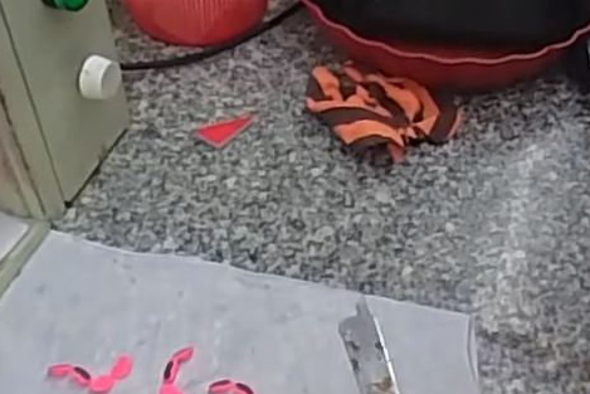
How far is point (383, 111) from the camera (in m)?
0.57
